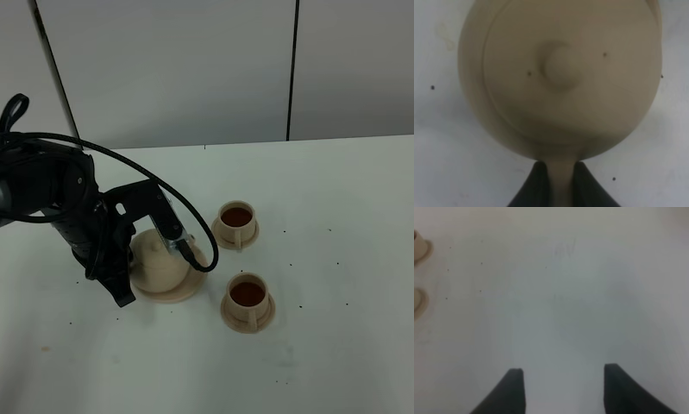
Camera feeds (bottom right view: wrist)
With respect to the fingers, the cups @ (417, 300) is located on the left.
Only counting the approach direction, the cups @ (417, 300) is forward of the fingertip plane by 0.34m.
